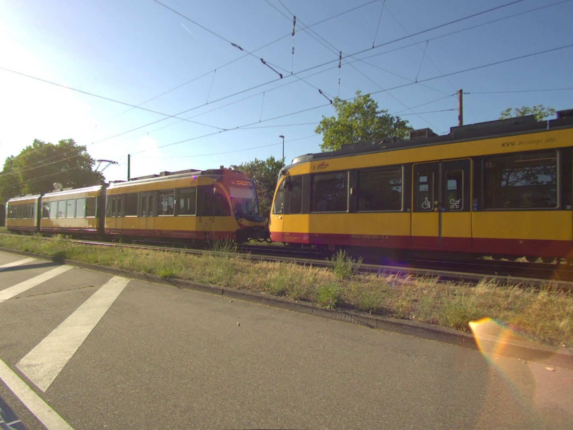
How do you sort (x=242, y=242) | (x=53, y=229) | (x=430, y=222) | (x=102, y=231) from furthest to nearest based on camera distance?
(x=53, y=229), (x=102, y=231), (x=242, y=242), (x=430, y=222)

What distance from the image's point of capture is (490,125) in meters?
9.63

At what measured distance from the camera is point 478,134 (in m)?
9.49

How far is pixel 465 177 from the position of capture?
11511 millimetres

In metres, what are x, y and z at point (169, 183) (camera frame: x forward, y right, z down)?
(18.05, -5.99, -1.58)

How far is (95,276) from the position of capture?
32.1 ft

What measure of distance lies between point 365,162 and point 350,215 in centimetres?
169

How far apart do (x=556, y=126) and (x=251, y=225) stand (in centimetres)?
1030

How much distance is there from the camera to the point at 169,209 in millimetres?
17791

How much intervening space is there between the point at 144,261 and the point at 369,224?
23.1 feet

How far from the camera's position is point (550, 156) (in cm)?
845

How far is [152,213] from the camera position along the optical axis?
62.5ft

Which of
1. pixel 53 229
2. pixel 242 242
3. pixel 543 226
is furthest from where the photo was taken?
pixel 53 229

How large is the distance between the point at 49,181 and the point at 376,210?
79437 millimetres

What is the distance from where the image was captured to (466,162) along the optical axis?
9543mm

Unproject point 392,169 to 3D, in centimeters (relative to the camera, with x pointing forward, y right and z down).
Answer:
(1075, 312, -130)

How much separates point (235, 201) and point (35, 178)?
70.6 m

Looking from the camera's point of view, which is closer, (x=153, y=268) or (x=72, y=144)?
(x=153, y=268)

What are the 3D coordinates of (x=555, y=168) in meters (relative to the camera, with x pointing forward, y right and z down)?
(8.46, 6.11, -1.02)

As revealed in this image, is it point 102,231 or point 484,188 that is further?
point 102,231

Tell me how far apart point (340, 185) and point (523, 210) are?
4958mm

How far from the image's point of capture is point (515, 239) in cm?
881

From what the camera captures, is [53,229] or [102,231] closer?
[102,231]
